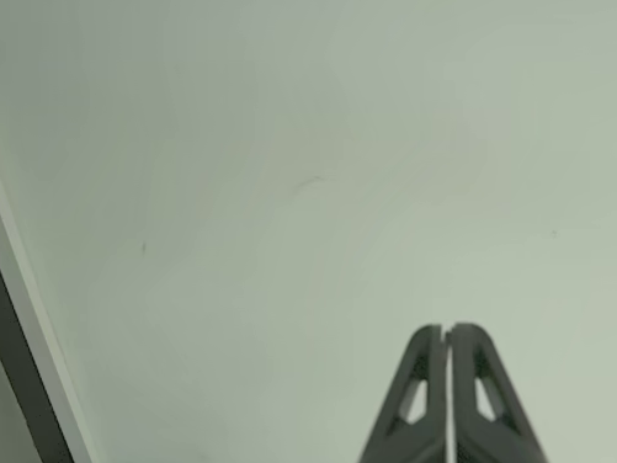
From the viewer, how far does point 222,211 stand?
0.624 meters

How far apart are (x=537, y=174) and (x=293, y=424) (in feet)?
1.335

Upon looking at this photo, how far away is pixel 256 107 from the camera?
57.6cm

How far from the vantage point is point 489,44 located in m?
0.511

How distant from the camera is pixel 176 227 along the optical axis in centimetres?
64.1

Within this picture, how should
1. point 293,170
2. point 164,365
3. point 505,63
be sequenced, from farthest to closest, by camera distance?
1. point 164,365
2. point 293,170
3. point 505,63

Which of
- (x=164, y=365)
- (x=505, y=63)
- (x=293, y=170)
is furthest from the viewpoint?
(x=164, y=365)

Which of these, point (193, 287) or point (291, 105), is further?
point (193, 287)

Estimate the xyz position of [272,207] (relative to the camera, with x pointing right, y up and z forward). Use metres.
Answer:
(-0.032, 0.022, 0.612)

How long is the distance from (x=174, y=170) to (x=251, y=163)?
3.01 inches

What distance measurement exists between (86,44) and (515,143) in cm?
38.9

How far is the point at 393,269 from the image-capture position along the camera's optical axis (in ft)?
2.005

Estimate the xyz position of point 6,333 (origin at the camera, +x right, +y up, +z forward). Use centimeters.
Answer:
(-32.9, -11.5, 72.7)

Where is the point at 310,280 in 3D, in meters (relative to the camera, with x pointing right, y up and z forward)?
(0.004, -0.051, 0.634)

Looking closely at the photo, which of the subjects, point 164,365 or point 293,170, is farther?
point 164,365

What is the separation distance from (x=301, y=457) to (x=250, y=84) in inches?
17.45

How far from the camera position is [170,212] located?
63.5cm

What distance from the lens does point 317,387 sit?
687mm

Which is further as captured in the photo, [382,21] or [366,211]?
[366,211]

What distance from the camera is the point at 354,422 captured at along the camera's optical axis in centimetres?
69.8

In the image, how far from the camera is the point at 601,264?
0.562 metres

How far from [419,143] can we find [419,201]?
2.21 inches

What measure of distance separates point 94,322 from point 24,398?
150 millimetres
